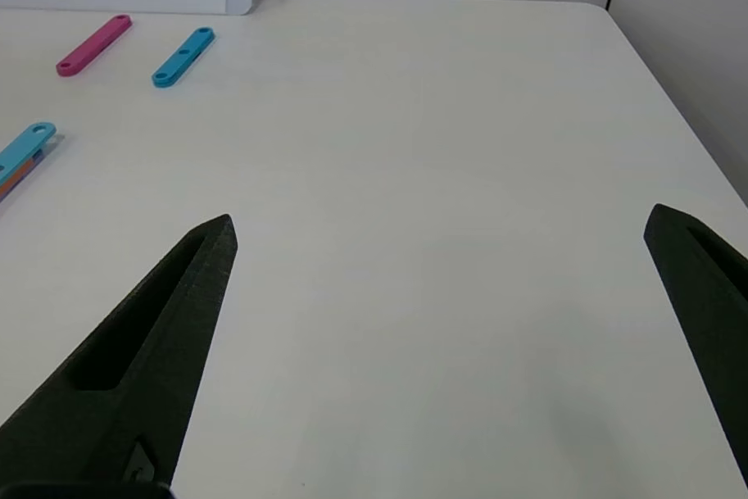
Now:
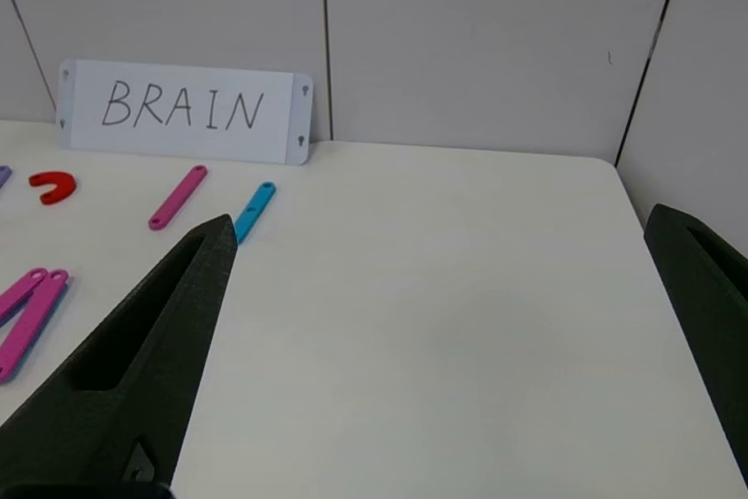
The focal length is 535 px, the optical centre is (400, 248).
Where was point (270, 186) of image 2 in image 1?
[207, 31]
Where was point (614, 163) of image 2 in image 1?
[606, 6]
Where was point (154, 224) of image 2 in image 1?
[63, 68]
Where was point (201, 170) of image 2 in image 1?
[124, 19]
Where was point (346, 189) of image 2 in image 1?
[299, 34]
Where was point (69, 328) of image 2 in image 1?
out of view
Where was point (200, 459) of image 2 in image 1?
[114, 292]
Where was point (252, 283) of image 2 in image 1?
[185, 121]
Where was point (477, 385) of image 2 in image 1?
[463, 205]
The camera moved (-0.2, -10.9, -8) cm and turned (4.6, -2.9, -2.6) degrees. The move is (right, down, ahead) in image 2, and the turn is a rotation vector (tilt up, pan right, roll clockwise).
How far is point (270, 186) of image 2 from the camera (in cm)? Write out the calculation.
Same point in image 1: (207, 31)
Lens distortion: small
Corrected for the turn = (207, 31) rotated by (-4.6, 2.9, 2.6) degrees = (251, 75)
Shift in y = 75 - 186 = -111 px
Pixels from centre = 75 - 248 = -173 px
Depth = (focal length * move down - pixels from centre * move ahead) / shift = (535 * (-10.9) - (-173) * (-8)) / (-111) = (-5831.5 - 1384) / (-111) = -7215.5 / (-111) = 65.0 cm
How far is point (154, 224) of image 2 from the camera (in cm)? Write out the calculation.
Same point in image 1: (63, 68)
Lens distortion: small
Corrected for the turn = (63, 68) rotated by (-4.6, 2.9, 2.6) degrees = (114, 106)
Shift in y = 106 - 224 = -118 px
Pixels from centre = 106 - 248 = -142 px
Depth = (focal length * move down - pixels from centre * move ahead) / shift = (535 * (-10.9) - (-142) * (-8)) / (-118) = (-5831.5 - 1136) / (-118) = -6967.5 / (-118) = 59.0 cm
